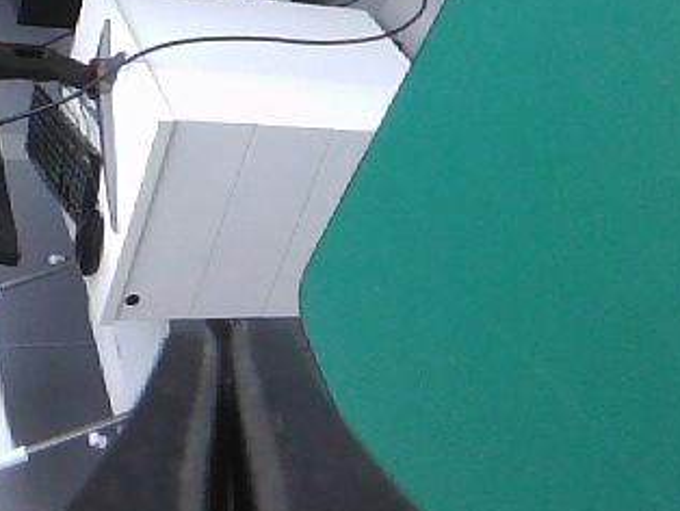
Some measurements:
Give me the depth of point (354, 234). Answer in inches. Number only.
27
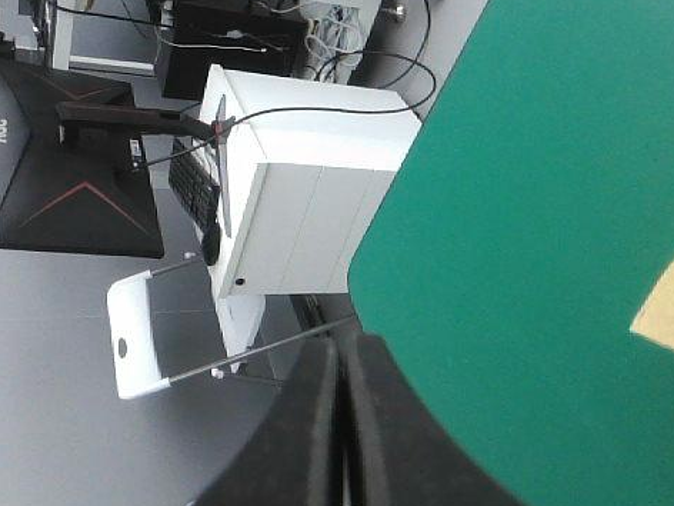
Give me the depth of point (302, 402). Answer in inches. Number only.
4
